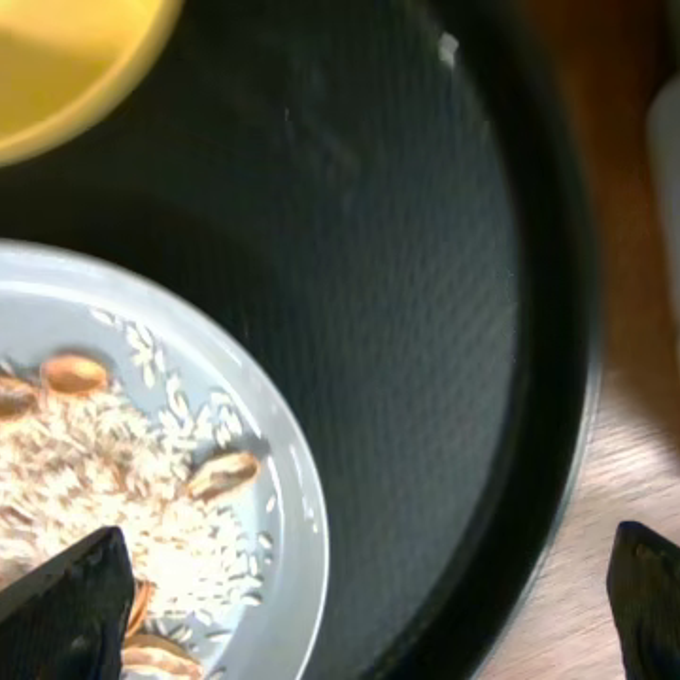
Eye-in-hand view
The TCP, moving up or down in the tool frame to center on the shallow black tray seen at (325, 178), needs to go 3.2 cm up.
To line up with the shallow black tray seen at (325, 178), the gripper must shift left.
The remaining forward travel before the fingers are even with the shallow black tray seen at (325, 178) is 13.3 cm.
